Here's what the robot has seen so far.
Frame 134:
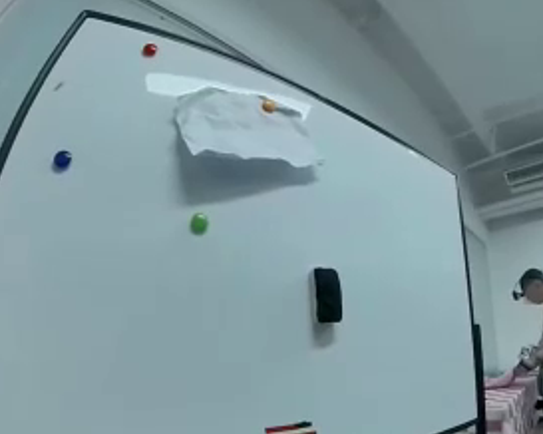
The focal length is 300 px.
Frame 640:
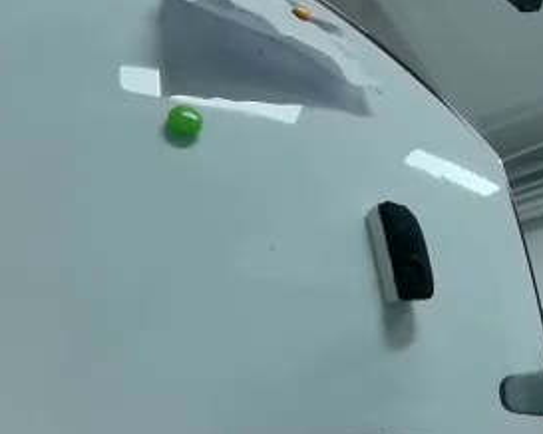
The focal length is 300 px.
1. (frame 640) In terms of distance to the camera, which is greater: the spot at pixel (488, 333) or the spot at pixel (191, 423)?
The spot at pixel (488, 333)
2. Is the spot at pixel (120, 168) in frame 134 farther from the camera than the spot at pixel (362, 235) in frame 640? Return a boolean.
True
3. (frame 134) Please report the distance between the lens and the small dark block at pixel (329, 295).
0.555 m
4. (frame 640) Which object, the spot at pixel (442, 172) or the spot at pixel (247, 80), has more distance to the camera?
The spot at pixel (442, 172)
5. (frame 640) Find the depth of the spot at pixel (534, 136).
2.984 m
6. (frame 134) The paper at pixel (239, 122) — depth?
0.673 m
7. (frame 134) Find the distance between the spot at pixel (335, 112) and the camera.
0.834 m
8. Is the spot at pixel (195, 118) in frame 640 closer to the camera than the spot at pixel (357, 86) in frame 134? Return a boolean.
True
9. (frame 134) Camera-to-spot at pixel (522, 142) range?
3.275 m
